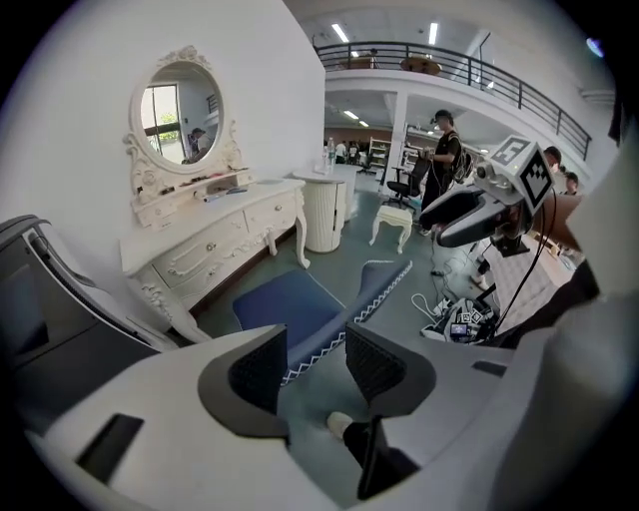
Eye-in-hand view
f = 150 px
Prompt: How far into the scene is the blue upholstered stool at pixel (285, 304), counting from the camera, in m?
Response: 0.60

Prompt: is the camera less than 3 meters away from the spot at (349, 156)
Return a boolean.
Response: false

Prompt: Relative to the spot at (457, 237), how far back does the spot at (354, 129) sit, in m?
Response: 3.92

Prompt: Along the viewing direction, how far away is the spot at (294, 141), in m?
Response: 1.28

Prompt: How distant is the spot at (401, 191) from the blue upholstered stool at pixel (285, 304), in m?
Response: 2.70

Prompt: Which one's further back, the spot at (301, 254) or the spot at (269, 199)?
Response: spot at (301, 254)

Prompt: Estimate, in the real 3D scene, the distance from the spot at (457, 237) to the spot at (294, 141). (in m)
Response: 1.63

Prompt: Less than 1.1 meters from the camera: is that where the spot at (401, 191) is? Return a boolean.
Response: false

